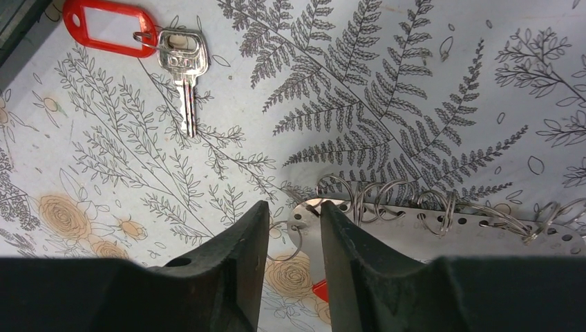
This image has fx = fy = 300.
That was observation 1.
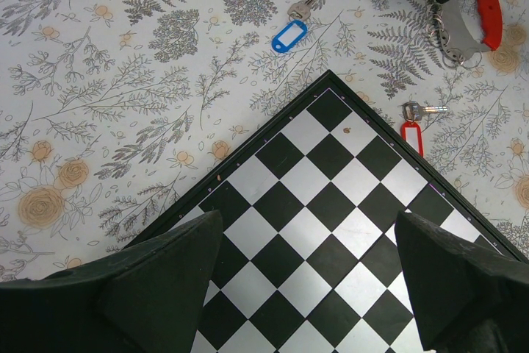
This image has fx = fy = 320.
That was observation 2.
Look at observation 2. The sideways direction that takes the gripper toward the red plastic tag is right.
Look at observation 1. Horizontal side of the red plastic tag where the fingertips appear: right
